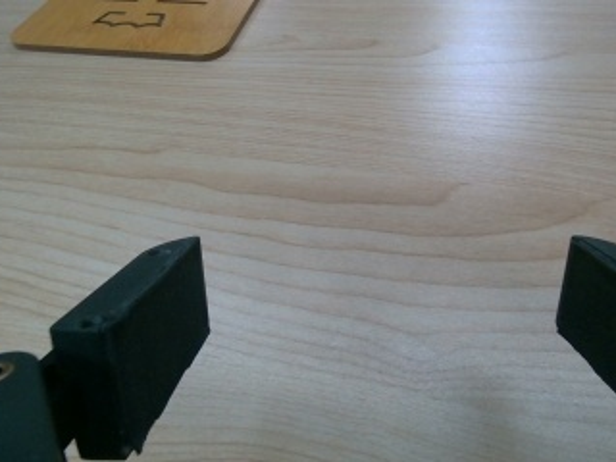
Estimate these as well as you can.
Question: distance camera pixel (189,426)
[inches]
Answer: 5.1

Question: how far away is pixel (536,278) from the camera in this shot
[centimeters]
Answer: 13.8

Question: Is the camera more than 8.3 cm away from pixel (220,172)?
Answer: yes

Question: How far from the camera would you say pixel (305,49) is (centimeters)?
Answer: 23.1

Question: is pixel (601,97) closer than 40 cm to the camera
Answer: yes

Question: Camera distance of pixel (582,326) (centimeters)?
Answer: 8.2

